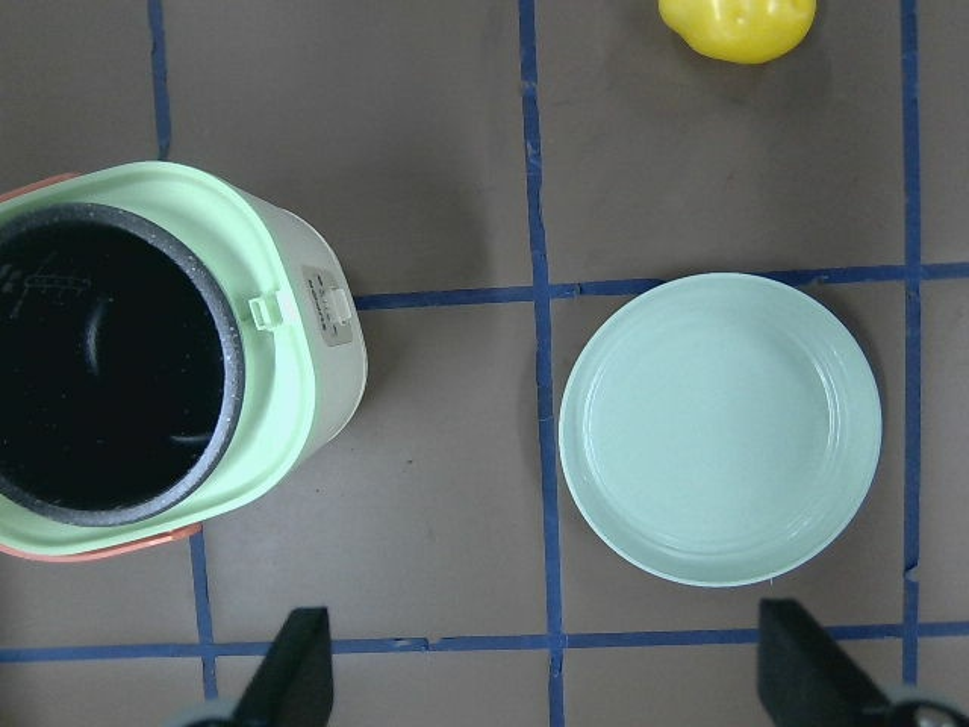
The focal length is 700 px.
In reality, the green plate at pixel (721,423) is 21 centimetres wide.
